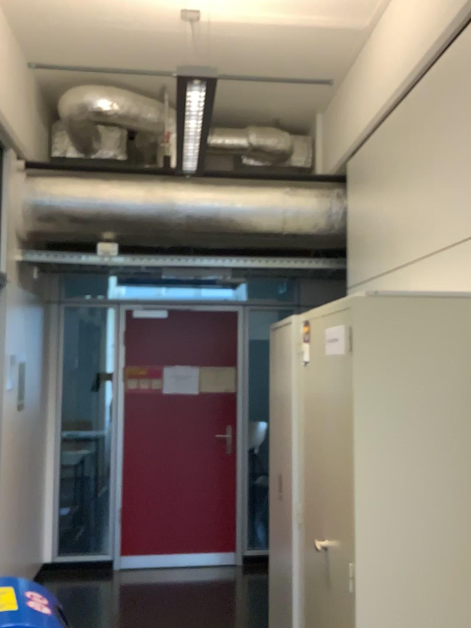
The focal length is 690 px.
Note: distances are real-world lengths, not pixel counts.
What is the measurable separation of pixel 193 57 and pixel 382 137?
133cm

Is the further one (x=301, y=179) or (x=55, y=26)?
(x=301, y=179)

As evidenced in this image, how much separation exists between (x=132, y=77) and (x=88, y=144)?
1.75ft

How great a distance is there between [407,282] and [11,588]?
2184 mm

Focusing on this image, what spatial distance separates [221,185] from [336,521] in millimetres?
2597

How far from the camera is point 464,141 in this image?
261 centimetres

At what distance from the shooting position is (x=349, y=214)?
4527 mm

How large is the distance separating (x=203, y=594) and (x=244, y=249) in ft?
8.06

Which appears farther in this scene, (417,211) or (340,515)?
(417,211)

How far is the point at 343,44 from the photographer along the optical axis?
13.2ft

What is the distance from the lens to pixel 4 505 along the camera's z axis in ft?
14.3

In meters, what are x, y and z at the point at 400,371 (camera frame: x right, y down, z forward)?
(0.56, 0.19, 2.32)

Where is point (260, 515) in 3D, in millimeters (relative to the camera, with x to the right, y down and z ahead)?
(174, 1395, 4790)

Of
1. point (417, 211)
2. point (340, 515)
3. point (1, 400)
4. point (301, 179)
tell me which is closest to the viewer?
point (340, 515)

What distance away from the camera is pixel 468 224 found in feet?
8.44

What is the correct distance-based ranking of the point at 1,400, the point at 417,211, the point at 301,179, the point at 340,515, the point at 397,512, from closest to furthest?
the point at 397,512 < the point at 340,515 < the point at 417,211 < the point at 1,400 < the point at 301,179

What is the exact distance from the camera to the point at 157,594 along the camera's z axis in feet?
16.1

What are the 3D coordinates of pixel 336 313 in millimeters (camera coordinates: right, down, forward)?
(403, -1, 2715)

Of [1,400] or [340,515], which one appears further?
[1,400]

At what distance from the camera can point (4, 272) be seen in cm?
394

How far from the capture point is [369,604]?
7.41 ft

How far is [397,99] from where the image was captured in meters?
3.38

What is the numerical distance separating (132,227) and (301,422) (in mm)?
2186
